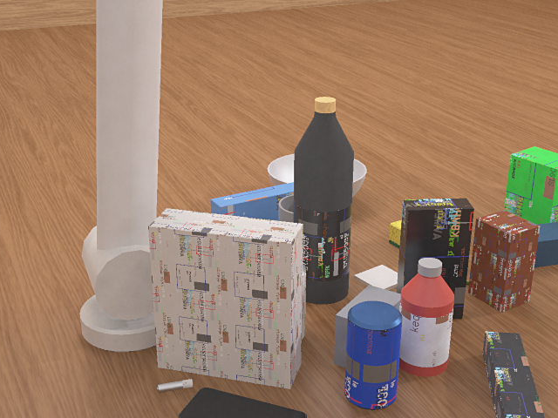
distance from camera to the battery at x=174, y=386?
About 102.7 centimeters from the camera.
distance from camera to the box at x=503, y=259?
About 118.1 centimeters from the camera.
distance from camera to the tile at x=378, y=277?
About 129.9 centimeters from the camera.
